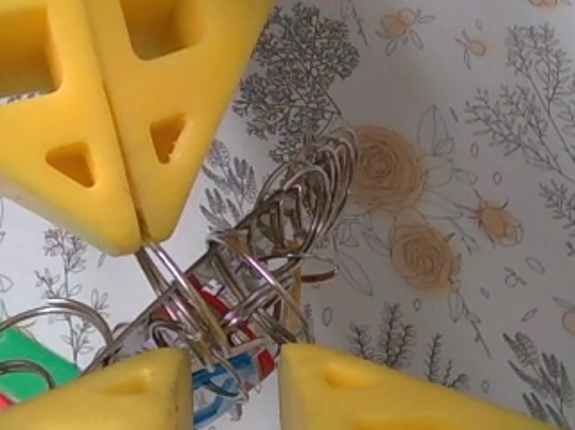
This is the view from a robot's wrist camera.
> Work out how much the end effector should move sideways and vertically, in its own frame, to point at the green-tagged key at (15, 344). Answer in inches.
It's 2.9 inches left and 4.1 inches down in the gripper's frame.
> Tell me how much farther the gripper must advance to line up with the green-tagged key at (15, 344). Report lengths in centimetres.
Roughly 11.7 centimetres ahead of the tips.
